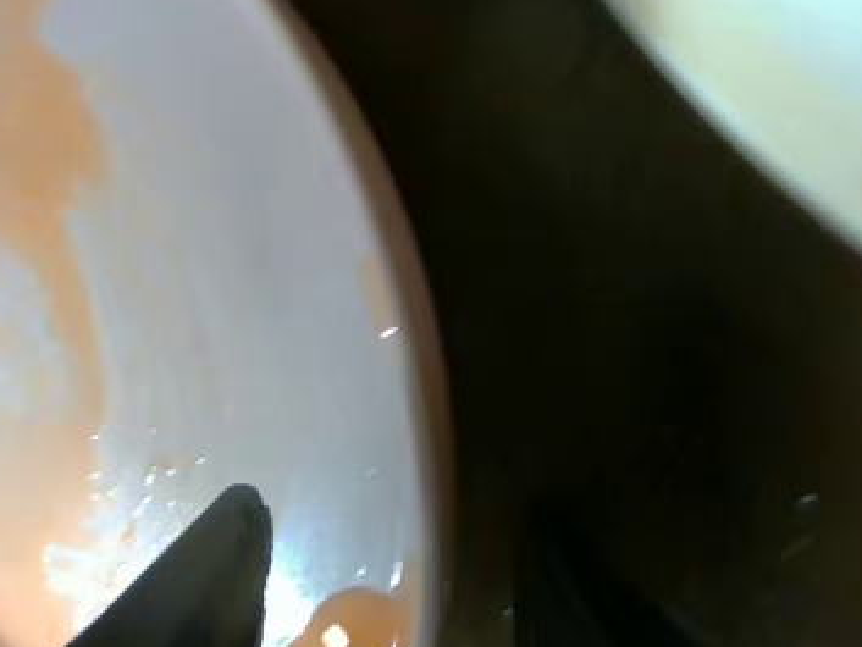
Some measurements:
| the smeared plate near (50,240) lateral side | left |
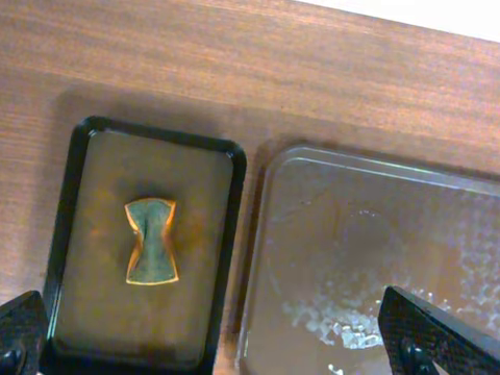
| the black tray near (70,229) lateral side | left |
